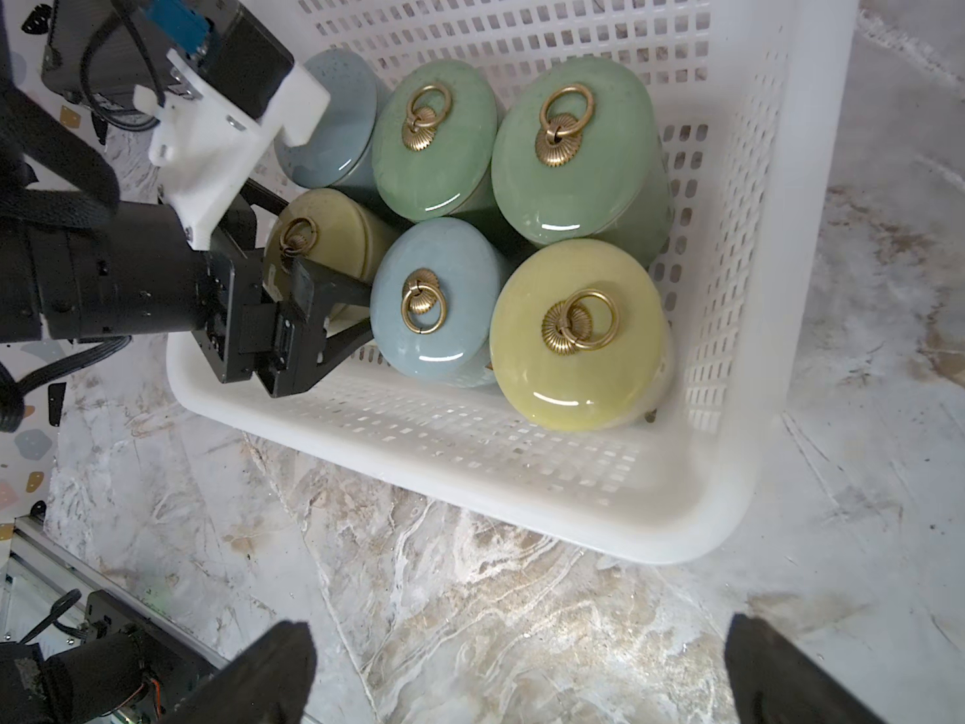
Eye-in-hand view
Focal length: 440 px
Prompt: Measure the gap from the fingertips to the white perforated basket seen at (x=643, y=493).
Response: 10.8 centimeters.

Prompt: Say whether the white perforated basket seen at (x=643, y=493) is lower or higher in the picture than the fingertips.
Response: Higher.

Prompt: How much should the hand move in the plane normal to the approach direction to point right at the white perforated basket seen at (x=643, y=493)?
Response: Right by 5.1 centimeters, down by 3.3 centimeters.

